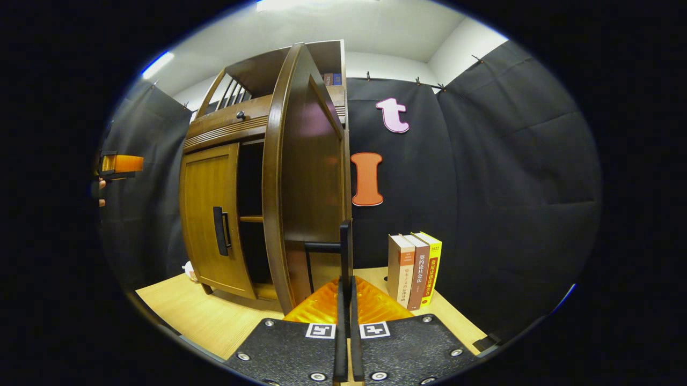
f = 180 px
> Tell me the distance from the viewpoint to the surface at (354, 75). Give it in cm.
The surface at (354, 75) sits about 108.9 centimetres away.
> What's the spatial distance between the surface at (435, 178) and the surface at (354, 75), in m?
About 1.149 metres, straight-line.
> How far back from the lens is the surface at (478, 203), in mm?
The depth is 720 millimetres.
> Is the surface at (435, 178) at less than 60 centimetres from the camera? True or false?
false
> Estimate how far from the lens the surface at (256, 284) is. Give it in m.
I'd say 0.456 metres.
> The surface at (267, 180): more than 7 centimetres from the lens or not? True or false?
true
